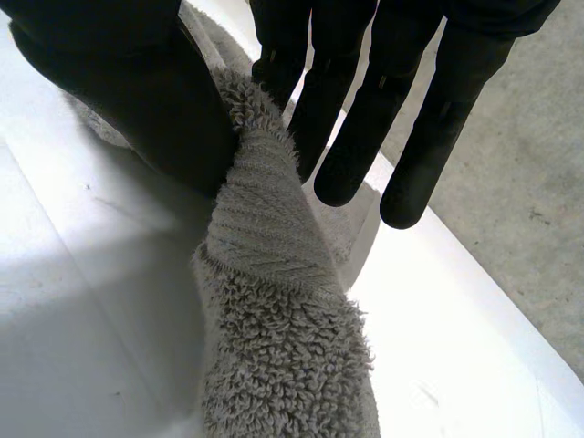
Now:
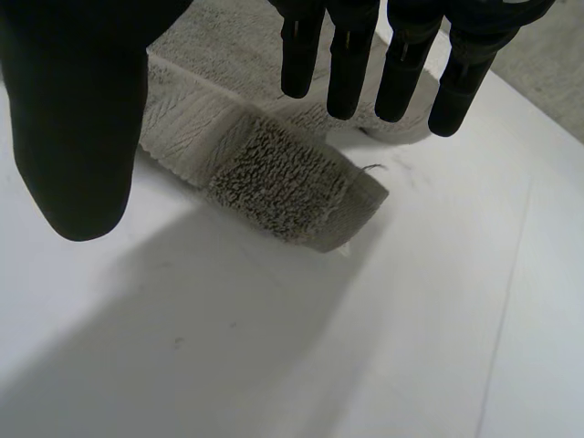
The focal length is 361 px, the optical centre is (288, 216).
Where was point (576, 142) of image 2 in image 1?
[556, 354]
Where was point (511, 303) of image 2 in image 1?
out of view
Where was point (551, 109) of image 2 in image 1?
[531, 312]
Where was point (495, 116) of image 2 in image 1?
[493, 321]
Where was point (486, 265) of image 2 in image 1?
out of view
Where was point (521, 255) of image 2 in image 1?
out of view
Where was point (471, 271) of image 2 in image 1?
out of view
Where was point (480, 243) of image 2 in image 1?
out of view
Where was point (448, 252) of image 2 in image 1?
out of view
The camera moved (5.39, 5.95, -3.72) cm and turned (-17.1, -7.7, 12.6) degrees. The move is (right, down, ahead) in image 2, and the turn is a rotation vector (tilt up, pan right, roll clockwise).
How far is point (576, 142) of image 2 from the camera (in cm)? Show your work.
Match in image 1: (556, 354)
Lens distortion: small
Without the rotation = (556, 354) rotated by (17.1, 7.7, -12.6) degrees = (639, 180)
Parallax in x = 639 - 576 = 63 px
Pixels from centre = 639 - 288 = 351 px
Depth = (focal length · move right - pixels from centre · move ahead) / parallax = (361 · 5.39 - 351 · (-3.72)) / 63 = (1945.79 - (-1305.72)) / 63 = 3251.51 / 63 = 51.6 cm
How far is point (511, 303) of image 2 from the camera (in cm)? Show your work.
Match in image 1: out of view, so can't triangulate
Estimated depth ≈ 24.3 cm
